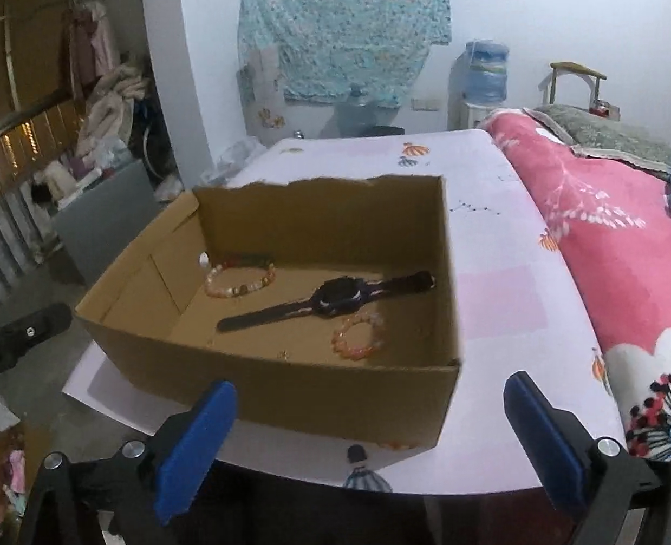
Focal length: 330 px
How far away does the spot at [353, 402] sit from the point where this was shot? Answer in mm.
Approximately 180 millimeters.
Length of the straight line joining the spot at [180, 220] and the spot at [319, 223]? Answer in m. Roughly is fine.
Approximately 0.16 meters.
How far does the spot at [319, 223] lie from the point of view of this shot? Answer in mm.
Approximately 360 millimeters.
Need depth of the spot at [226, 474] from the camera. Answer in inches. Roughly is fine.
Approximately 9 inches.
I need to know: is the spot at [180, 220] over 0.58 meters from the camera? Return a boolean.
False
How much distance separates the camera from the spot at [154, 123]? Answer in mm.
Approximately 1777 millimeters.
